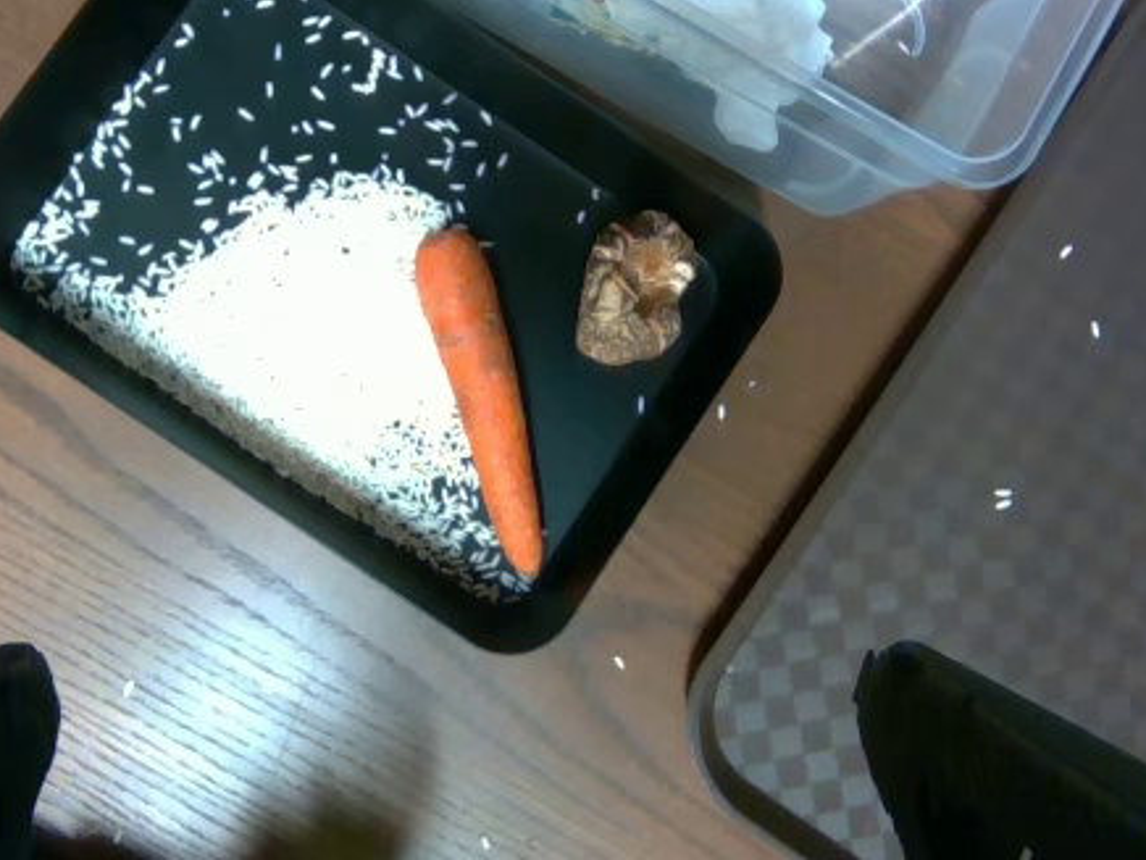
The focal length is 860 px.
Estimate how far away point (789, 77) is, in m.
0.263
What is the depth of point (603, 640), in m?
0.347
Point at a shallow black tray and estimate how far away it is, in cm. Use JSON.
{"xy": [605, 451], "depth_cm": 34.5}
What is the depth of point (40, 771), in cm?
9.4
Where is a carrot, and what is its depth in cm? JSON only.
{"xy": [453, 280], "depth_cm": 32.5}
